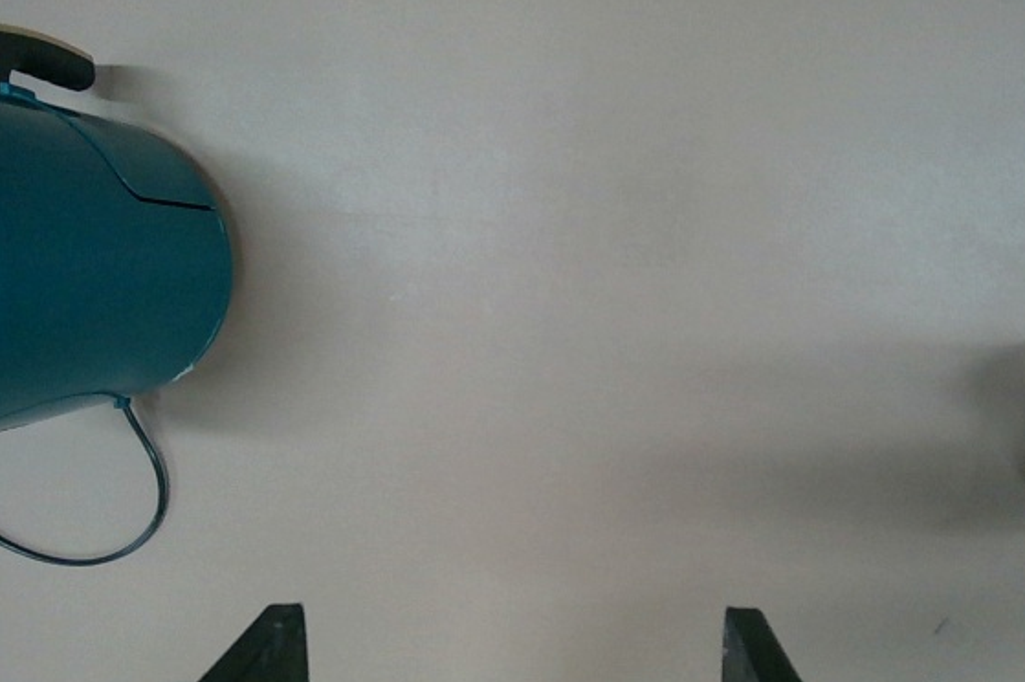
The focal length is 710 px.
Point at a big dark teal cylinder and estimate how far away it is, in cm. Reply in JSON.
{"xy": [99, 266], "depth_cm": 44.6}
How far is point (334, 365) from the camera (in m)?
0.614
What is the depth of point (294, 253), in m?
0.602
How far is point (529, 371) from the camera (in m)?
0.609
